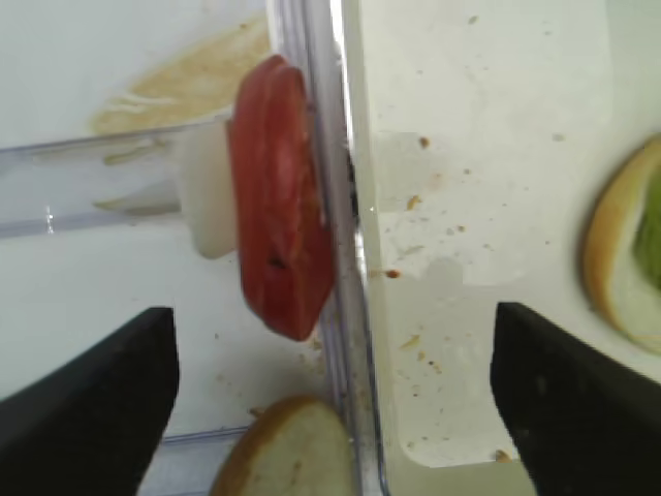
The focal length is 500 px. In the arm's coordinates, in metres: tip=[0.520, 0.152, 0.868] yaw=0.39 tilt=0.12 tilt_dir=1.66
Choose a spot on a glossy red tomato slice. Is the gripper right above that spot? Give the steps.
Glossy red tomato slice: at (279, 243)
Spot straight below the gripper: (327, 267)
Offset right in the image ≈ -0.015 m
Offset up in the image ≈ 0.015 m
Image right, in the arm's axes = (cos(yaw), sin(yaw)) = (cos(0.39), sin(0.39)) = (0.925, 0.380)
Image up, in the arm's axes = (-sin(yaw), cos(yaw)) = (-0.380, 0.925)
Move = offset right · image right + offset up · image up = -0.015 · (0.925, 0.380) + 0.015 · (-0.380, 0.925) = (-0.020, 0.008) m
Target = tip + move = (0.520, 0.152) + (-0.020, 0.008) = (0.500, 0.160) m
Distance to move = √((-0.020)² + 0.008²) = 0.022 m
Lined up (within 0.02 m)? 0.022 ≥ 0.02, so no
